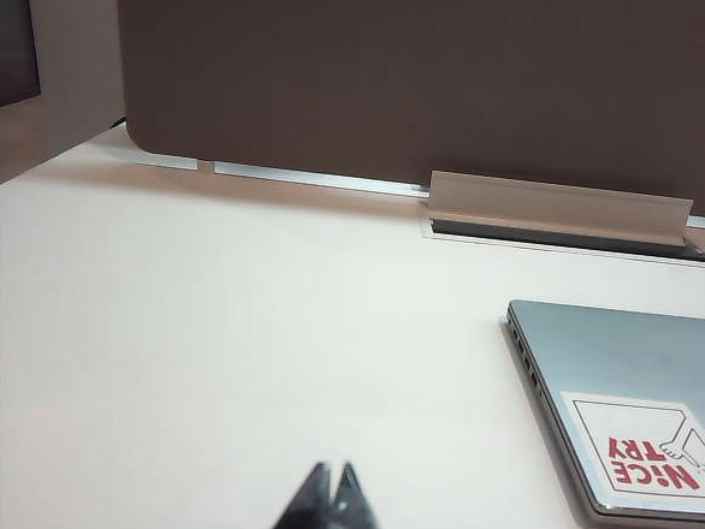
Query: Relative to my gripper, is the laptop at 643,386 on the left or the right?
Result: right
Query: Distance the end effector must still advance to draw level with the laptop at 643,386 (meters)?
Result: 0.245
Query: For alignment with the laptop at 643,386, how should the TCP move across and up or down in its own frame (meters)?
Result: 0.193 right, 0.192 down
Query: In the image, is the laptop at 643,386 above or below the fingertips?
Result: above
